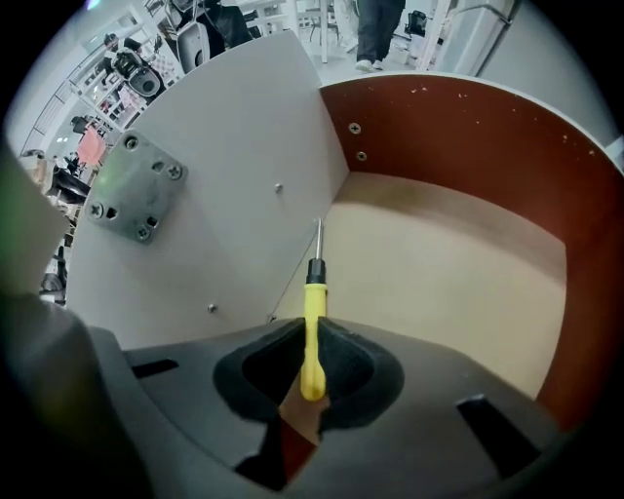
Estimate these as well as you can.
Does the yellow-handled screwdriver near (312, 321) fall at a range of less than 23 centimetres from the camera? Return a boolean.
True
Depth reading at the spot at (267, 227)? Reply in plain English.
About 10.1 centimetres from the camera.
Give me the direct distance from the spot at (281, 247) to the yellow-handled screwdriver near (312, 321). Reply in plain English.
I'd say 6.3 centimetres.
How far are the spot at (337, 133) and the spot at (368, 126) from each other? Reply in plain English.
Straight line: 3.1 centimetres.
